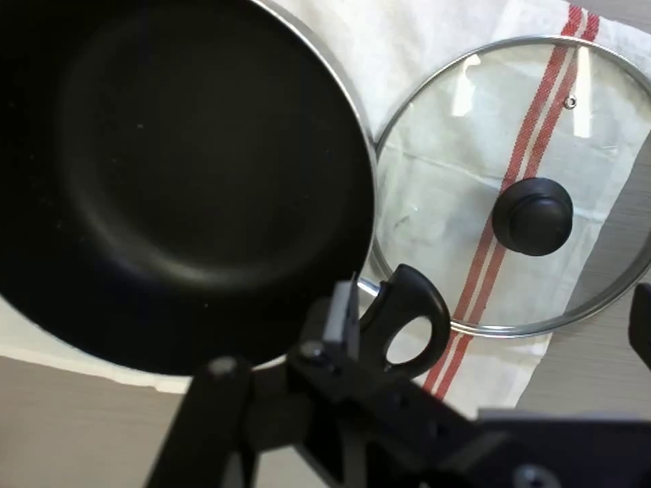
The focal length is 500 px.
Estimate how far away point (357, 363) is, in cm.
11.2
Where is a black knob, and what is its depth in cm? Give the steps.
Position in the image: (531, 212)
Opposite edges: (492, 216), (572, 216)
Size in the image = 572 - 492 = 80 px
Actual size: about 5.7 cm
Distance from the camera = focal length * actual size / size in the image = 500 * 5.7 / 80 = 35.6 cm
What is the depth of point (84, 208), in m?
0.383
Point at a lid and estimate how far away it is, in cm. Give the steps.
Position in the image: (531, 150)
Opposite edges: (519, 336), (540, 37)
Size in the image = sqrt((540 - 519)^2 + (336 - 37)^2) = 300 px
Actual size: about 25.4 cm
Distance from the camera = focal length * actual size / size in the image = 500 * 25.4 / 300 = 42.3 cm
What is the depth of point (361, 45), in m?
0.355
